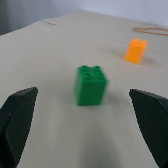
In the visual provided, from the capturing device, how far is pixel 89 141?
12.1 centimetres

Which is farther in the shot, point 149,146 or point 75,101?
point 75,101

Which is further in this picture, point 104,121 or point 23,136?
point 104,121

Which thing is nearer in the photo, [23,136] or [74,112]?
[23,136]

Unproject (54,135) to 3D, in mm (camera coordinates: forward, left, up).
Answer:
(120, 26, -45)

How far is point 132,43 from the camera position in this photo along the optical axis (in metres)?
0.266

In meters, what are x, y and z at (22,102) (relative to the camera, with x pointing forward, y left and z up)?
(0.071, 0.033, -0.010)

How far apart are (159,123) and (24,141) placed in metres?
0.073

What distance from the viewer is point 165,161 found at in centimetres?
6.7

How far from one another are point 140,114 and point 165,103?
21 millimetres

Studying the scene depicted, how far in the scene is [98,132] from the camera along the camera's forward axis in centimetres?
13.1

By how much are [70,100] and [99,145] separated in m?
0.061

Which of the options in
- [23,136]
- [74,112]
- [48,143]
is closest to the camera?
[23,136]

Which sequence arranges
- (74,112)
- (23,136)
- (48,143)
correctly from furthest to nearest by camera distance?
(74,112)
(48,143)
(23,136)

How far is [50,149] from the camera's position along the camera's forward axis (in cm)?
10.9

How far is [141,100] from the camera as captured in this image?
8.9cm

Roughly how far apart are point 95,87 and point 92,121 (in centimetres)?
3.6

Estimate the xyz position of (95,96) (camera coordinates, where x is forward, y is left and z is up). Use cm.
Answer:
(15.8, -1.3, -1.4)

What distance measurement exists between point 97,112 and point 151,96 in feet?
0.257

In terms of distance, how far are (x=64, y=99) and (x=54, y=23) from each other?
14.04 inches

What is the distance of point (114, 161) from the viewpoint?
4.39 inches

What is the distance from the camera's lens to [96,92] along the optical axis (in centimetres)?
15.5

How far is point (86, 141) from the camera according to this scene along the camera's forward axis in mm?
122
